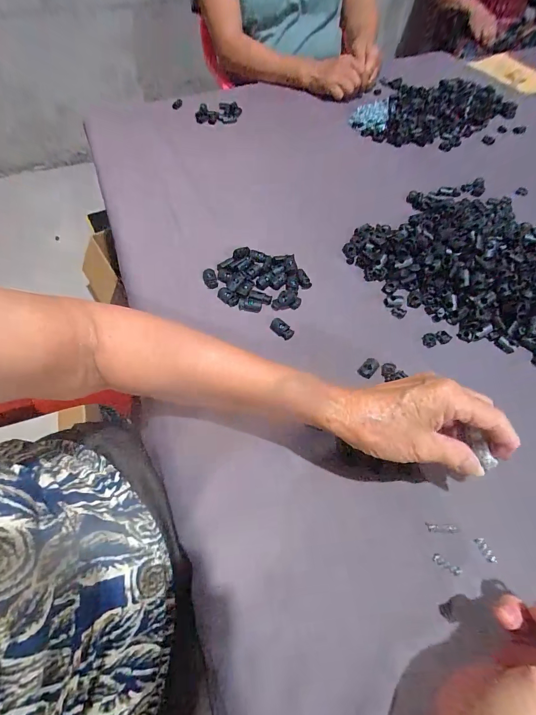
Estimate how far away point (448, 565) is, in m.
0.258
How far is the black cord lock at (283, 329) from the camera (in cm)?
38.6
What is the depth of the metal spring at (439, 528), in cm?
27.3
